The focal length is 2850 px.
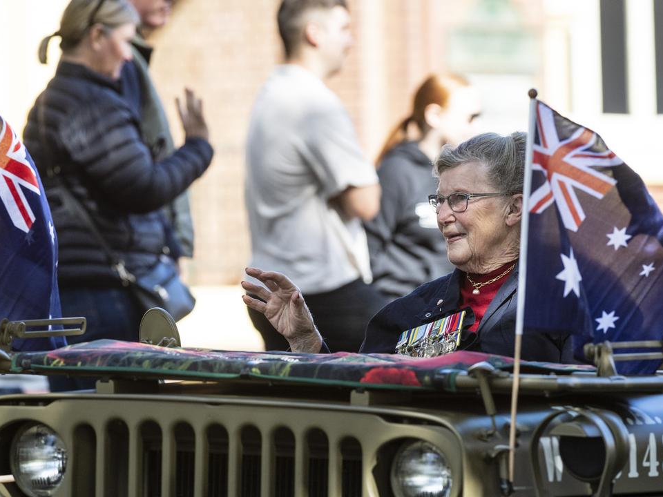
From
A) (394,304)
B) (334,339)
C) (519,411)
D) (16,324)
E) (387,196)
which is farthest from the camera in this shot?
(387,196)

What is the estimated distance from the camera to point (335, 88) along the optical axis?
25.4 metres

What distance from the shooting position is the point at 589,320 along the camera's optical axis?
651 centimetres

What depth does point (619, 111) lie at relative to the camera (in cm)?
2682

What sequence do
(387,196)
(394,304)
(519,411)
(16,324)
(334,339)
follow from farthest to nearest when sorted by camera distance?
1. (387,196)
2. (334,339)
3. (394,304)
4. (16,324)
5. (519,411)

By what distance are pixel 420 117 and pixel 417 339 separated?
971 cm

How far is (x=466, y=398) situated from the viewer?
260 inches

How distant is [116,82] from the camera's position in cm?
1523

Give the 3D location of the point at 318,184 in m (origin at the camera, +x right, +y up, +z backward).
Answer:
(-0.07, 0.36, -15.89)

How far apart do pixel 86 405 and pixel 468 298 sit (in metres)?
2.25

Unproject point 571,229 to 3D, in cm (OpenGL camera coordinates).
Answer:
(54, 4, -645)

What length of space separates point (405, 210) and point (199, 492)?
1120cm

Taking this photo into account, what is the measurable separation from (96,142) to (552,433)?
8858mm

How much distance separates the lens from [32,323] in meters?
7.90

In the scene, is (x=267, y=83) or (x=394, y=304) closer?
(x=394, y=304)

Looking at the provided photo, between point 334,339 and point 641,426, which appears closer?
point 641,426

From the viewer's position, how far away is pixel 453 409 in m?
6.33

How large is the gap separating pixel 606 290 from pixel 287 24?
31.6 feet

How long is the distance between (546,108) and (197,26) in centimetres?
1997

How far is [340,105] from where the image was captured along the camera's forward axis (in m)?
16.0

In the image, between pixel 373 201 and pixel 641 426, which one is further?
pixel 373 201

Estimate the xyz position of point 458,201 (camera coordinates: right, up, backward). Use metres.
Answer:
(0.40, 0.15, -8.90)

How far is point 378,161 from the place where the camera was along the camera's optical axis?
18716mm
